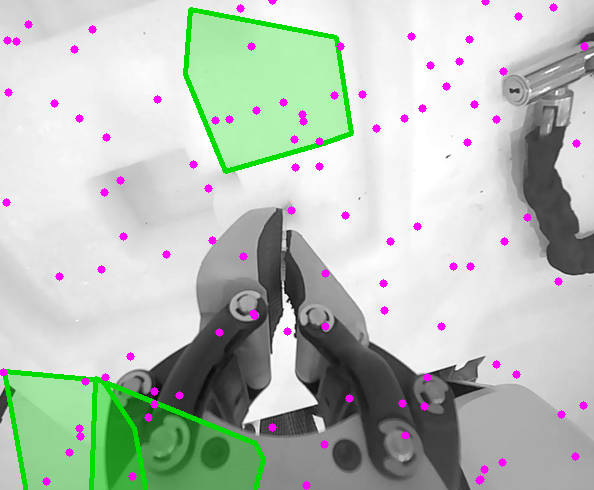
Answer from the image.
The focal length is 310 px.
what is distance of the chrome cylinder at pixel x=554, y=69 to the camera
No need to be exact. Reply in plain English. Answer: The camera is 150 mm from the chrome cylinder at pixel x=554, y=69.
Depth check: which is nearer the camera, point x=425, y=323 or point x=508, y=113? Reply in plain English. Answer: Point x=508, y=113 is nearer the lens.
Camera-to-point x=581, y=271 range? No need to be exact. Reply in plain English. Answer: Estimated at 231 mm.
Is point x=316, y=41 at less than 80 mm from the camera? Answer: No.
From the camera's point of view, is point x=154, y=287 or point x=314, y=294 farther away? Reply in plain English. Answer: Point x=154, y=287 is deeper.
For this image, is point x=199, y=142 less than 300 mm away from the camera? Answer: Yes.
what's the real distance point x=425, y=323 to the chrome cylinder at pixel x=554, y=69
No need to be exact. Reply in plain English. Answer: Estimated: 203 mm.
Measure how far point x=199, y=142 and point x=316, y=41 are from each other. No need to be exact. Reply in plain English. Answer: Best guess: 71 mm.
